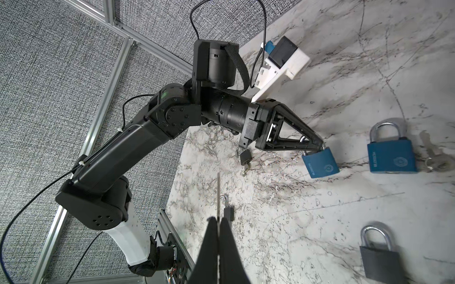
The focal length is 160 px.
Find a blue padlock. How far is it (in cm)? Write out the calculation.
Position in the image: (391, 155)
Opposite edges: (387, 119), (394, 173)
Span in the image = √((394 − 387)² + (173 − 119)²) = 54 px
True span ≈ 6.4 cm
Distance = focal length × true span / span in the image = 160 × 6.4 / 54 = 19.0 cm
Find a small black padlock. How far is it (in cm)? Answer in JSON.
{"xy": [383, 267], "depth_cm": 16.6}
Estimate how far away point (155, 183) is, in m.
0.827
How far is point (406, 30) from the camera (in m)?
0.216
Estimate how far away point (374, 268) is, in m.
0.171
